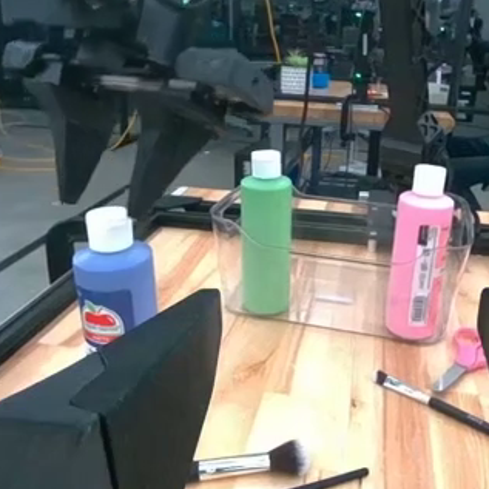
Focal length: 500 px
Where the pink bottle seen at 424,210 is the reference, is the blue bottle seen at 113,264 right or left of it in the photo? Answer: left
Would a finger opening of 0.058 meters be wide enough for the green bottle seen at 267,187? Answer: yes
The pink bottle seen at 424,210 is where the green bottle seen at 267,187 has to end up. Which way does it move, left or right? Answer: right
In the robot's view, is the pink bottle seen at 424,210 narrower than 0.03 meters? Answer: no
